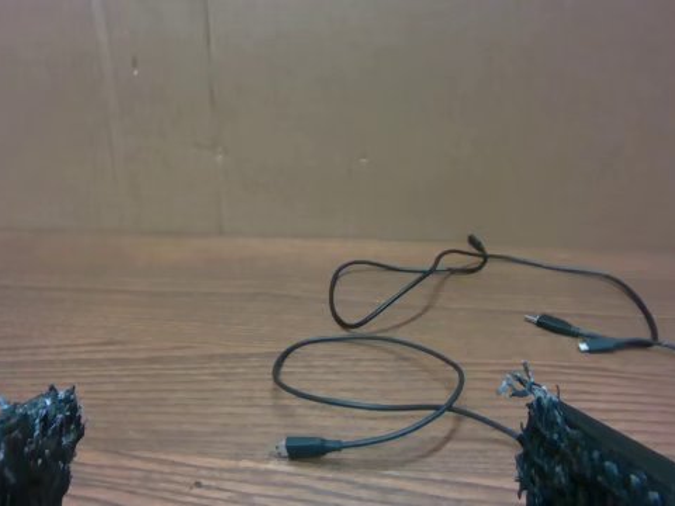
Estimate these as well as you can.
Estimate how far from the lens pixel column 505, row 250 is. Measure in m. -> About 0.618 metres.
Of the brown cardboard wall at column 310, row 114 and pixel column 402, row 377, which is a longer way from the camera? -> I think the brown cardboard wall at column 310, row 114.
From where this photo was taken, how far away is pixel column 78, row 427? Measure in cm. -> The depth is 9.3 centimetres.
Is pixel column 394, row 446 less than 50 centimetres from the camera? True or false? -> true
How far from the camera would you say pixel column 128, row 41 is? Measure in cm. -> Close to 54.4 centimetres.
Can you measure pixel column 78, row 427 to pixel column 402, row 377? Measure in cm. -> Around 31.7 centimetres.
